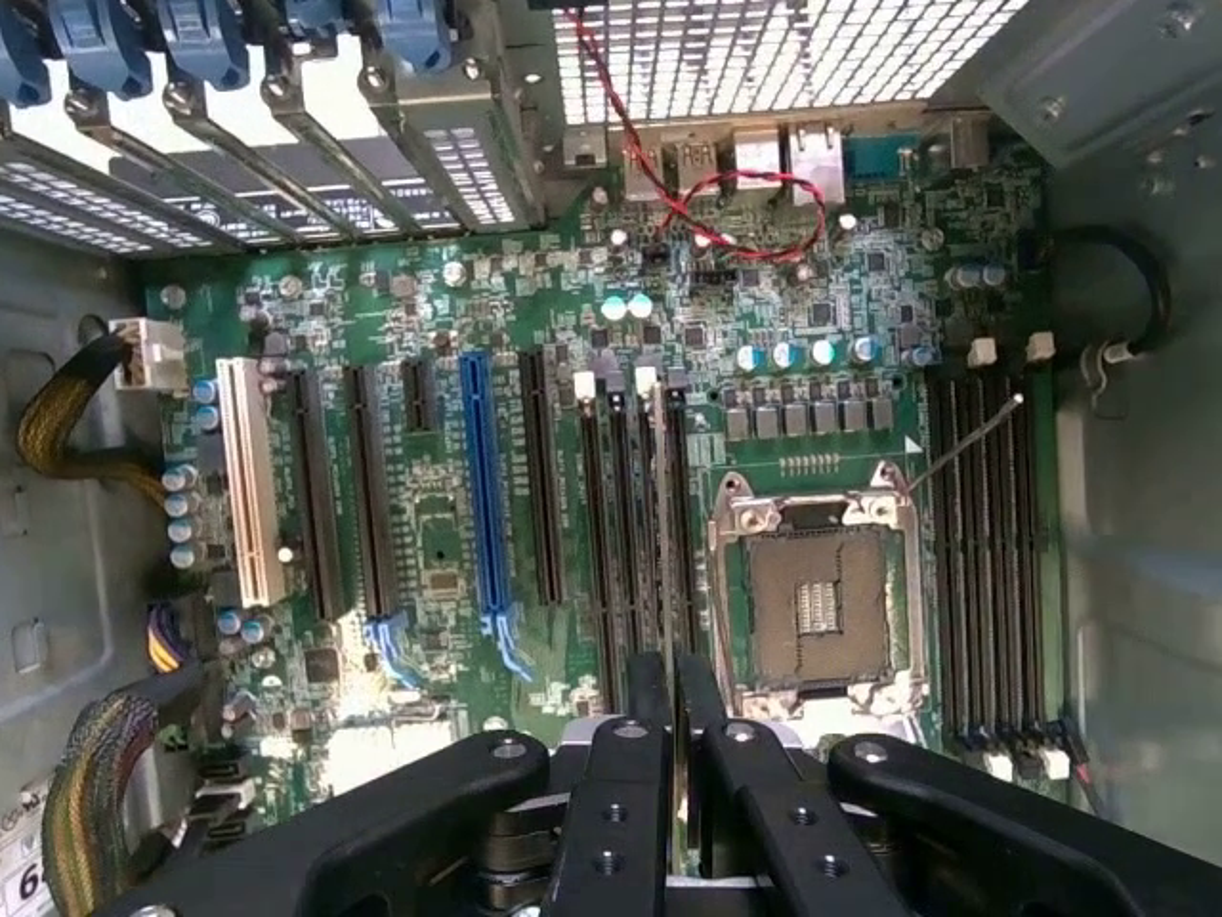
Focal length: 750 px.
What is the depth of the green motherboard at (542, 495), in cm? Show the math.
Physical size ~ 31.6 cm
Endpoints: (193, 535), (1051, 438)
Size in pixels = sqrt((1051 - 193)**2 + (535 - 438)**2) = 863 px
Depth = focal length * physical size / size in pixels = 750 * 31.6 / 863 = 27.5 cm
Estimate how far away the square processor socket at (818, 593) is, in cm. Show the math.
Physical size ~ 5.7 cm
Endpoints: (815, 531), (823, 684)
Size in pixels = sqrt((823 - 815)**2 + (684 - 531)**2) = 153 px
Depth = focal length * physical size / size in pixels = 750 * 5.7 / 153 = 27.9 cm
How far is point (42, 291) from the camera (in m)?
0.230
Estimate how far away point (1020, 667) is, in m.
0.280
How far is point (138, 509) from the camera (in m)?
0.264
